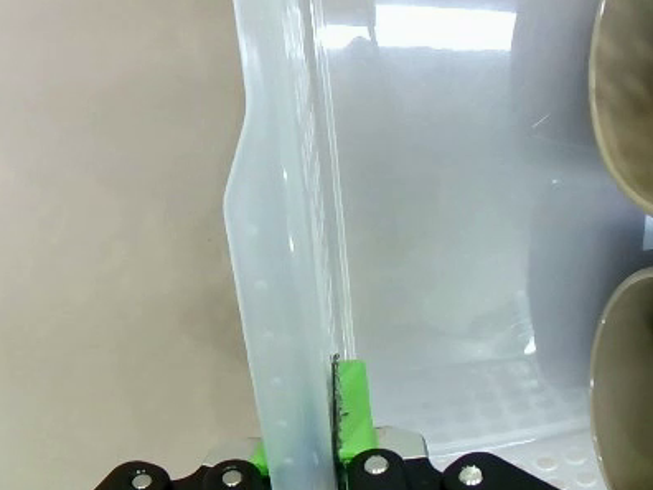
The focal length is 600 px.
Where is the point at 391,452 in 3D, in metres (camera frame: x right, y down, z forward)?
(0.012, 0.039, 0.106)

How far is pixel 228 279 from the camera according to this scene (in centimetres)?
19.9

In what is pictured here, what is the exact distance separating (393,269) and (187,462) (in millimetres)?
119

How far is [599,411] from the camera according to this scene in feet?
0.592

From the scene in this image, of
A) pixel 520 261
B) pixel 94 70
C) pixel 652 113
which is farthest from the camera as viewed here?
pixel 520 261

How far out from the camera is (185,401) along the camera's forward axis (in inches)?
8.59

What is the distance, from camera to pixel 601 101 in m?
0.152

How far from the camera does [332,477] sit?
11.5 cm

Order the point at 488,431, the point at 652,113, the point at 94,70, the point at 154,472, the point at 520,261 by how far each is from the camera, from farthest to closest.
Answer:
the point at 488,431 → the point at 520,261 → the point at 94,70 → the point at 652,113 → the point at 154,472

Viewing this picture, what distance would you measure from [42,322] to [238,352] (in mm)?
76

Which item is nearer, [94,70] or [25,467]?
[94,70]

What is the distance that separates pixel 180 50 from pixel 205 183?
0.043 metres

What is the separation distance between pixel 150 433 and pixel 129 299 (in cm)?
6.1

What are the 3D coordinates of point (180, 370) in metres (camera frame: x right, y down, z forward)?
(-0.054, 0.047, 0.213)

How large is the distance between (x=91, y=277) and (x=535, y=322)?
15.7 cm

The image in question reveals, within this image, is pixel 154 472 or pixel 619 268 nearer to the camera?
pixel 154 472

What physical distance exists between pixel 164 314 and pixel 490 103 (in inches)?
5.14

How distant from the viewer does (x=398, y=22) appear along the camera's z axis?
165mm

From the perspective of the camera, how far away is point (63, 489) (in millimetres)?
239

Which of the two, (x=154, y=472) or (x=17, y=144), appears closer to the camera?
(x=154, y=472)

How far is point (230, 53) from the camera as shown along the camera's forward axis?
0.172 meters

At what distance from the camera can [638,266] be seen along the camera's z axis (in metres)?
0.199

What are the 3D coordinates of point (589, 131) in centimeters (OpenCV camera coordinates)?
(8.7, -3.6, 18.1)
